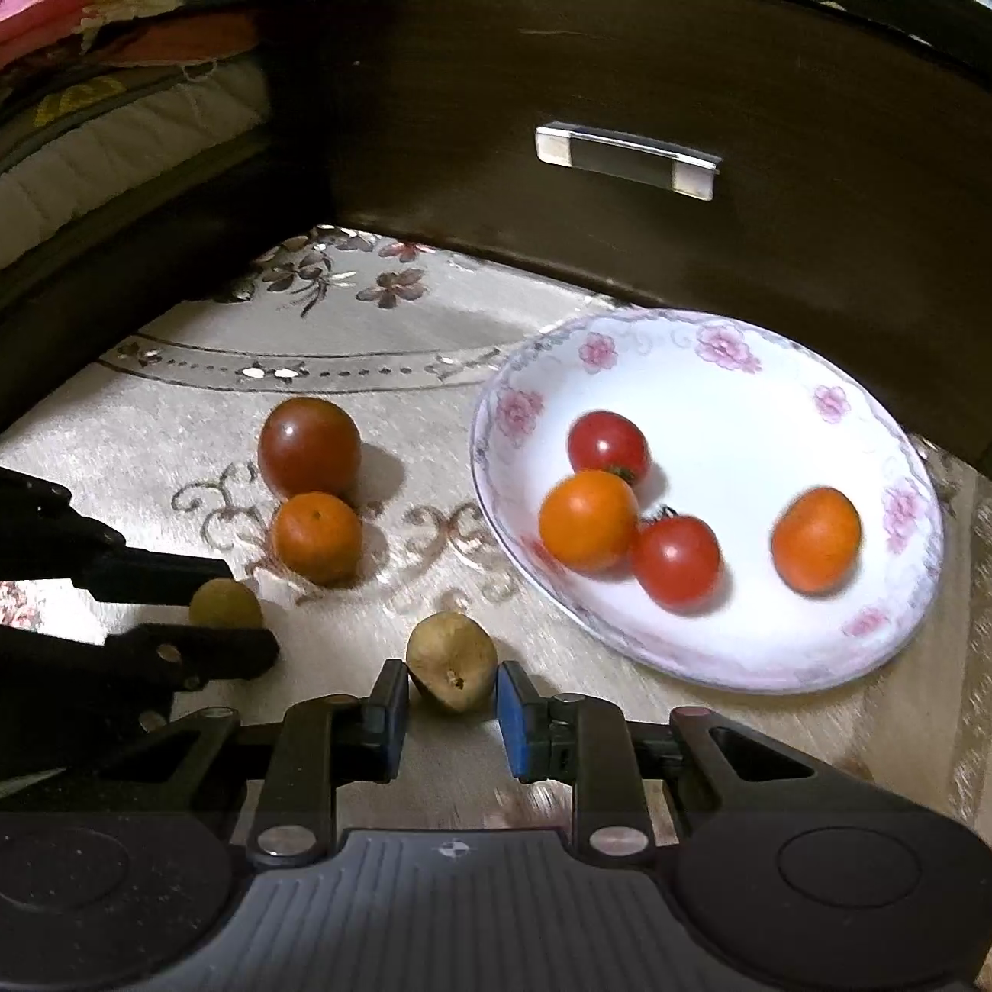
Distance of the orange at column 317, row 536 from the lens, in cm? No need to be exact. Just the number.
18

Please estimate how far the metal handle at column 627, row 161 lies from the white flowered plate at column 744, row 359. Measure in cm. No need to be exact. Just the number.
11

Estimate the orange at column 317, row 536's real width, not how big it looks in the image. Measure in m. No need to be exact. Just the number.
0.03

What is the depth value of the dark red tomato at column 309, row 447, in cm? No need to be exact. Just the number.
19

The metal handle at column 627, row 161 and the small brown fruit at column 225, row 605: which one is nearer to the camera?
small brown fruit

